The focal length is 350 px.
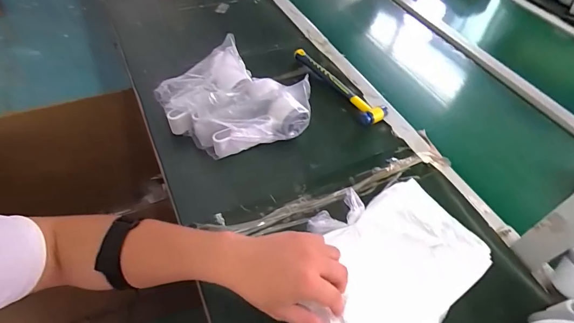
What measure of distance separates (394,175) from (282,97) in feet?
0.720

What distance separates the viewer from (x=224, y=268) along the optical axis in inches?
13.57

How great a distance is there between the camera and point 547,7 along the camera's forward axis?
105.2 cm

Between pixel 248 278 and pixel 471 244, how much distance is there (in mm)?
285

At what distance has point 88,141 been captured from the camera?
89.1 cm

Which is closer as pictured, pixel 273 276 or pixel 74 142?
pixel 273 276

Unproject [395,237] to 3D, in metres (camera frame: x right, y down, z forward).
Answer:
(0.136, 0.096, 0.437)

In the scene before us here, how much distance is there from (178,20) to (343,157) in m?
0.604

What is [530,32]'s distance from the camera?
1702mm

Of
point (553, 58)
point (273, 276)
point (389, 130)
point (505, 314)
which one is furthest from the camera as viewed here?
point (553, 58)

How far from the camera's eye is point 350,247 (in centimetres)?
42.8

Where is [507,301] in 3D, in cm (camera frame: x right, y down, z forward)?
(27.1, 17.1, 42.8)

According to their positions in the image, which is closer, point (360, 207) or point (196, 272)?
point (196, 272)

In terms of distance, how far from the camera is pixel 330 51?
0.805 meters

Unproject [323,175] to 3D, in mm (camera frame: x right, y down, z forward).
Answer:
(59, 22, 565)

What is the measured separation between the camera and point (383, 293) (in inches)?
16.17

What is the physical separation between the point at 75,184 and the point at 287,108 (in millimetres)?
666

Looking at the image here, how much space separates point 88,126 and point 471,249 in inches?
34.42

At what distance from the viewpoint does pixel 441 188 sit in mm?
544

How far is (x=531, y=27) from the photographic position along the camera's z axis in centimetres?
168.3

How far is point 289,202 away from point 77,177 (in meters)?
0.670

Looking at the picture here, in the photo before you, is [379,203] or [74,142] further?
[74,142]

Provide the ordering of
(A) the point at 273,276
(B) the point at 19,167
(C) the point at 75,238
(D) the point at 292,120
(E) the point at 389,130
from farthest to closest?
1. (B) the point at 19,167
2. (E) the point at 389,130
3. (D) the point at 292,120
4. (C) the point at 75,238
5. (A) the point at 273,276
